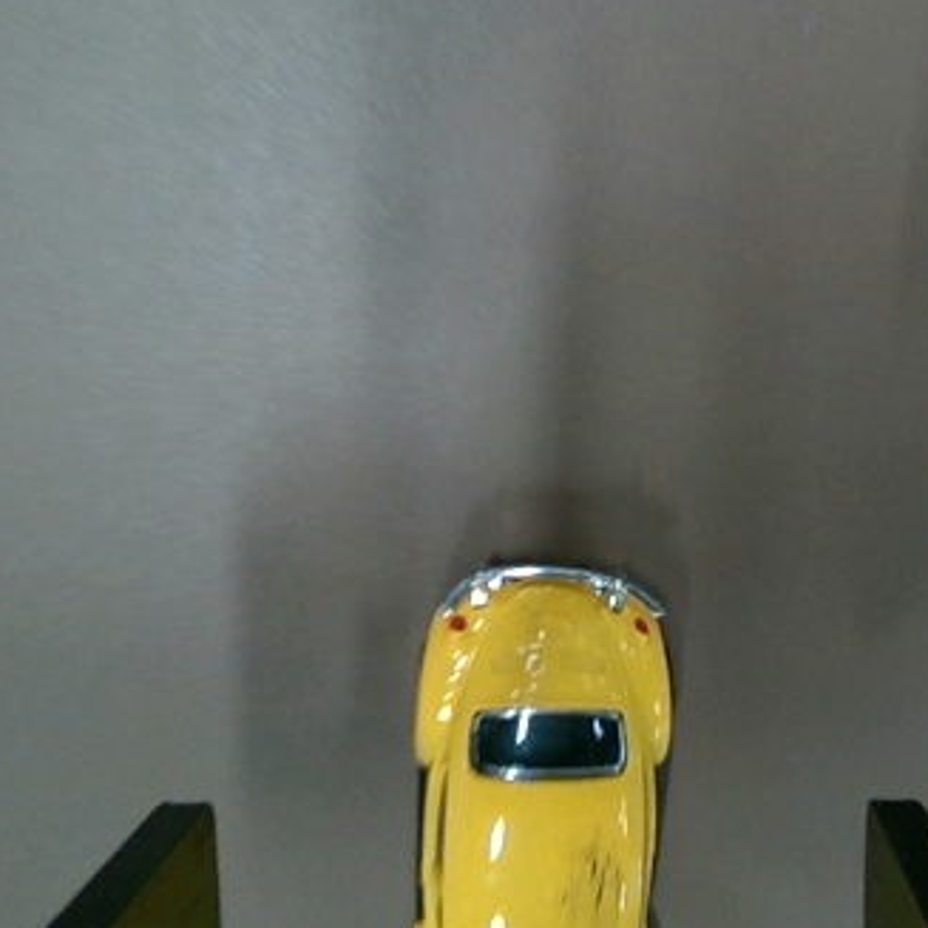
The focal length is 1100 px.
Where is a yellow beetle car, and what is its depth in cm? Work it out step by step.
Pixel: (543, 702)
Edges: (420, 819), (656, 827)
Apparent span = √((656 - 420)² + (827 - 819)²) = 236 px
True span ≈ 3.9 cm
Distance from the camera = focal length × true span / apparent span = 1100 × 3.9 / 236 = 18.2 cm
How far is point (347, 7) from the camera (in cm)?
18.8
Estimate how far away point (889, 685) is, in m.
0.226
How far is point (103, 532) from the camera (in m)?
0.204
